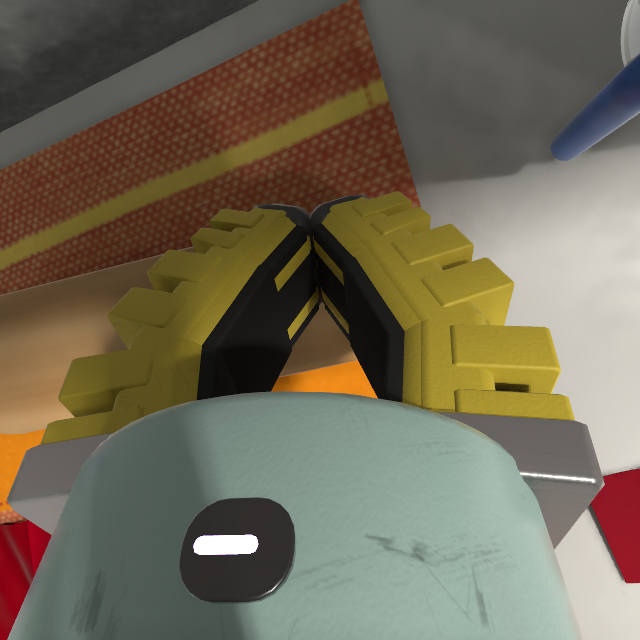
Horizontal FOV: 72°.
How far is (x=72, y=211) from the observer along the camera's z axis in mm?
247

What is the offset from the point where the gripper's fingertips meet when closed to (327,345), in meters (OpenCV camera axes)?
(0.004, 0.024, 0.060)

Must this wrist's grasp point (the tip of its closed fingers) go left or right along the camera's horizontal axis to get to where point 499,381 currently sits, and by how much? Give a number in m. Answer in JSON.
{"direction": "right", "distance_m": 0.030}

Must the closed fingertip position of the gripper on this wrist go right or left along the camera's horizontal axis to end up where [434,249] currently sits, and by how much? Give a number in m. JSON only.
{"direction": "right", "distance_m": 0.024}

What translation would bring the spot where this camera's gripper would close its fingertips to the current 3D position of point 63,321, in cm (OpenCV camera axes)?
(-12.1, 1.4, 8.9)

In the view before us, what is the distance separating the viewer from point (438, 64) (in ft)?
0.639

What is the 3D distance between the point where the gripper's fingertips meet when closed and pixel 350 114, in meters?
0.121

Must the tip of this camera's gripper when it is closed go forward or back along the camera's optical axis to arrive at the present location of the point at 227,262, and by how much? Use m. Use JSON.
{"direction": "back", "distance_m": 0.022}

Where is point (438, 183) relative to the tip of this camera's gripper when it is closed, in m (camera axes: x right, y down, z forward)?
(0.056, -0.050, 0.084)

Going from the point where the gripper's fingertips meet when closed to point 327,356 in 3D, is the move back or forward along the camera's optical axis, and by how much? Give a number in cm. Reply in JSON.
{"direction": "forward", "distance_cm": 6.1}

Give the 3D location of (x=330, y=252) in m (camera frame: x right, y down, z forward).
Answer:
(0.002, -0.016, 0.102)

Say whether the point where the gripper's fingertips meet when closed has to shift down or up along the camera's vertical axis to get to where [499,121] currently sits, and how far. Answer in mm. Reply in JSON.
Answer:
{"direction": "up", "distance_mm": 74}

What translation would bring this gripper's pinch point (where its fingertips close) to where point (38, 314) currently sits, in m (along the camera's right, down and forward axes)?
(-0.134, 0.011, 0.092)

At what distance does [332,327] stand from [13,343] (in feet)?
0.530

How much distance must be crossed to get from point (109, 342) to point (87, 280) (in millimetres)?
30

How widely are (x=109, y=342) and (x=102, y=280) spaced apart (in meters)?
0.029

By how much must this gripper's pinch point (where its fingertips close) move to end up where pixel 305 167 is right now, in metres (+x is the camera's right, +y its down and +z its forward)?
(-0.006, -0.061, 0.095)

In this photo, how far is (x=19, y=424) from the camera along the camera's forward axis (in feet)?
0.726

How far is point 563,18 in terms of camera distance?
0.595ft

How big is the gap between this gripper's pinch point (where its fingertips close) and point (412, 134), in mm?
119
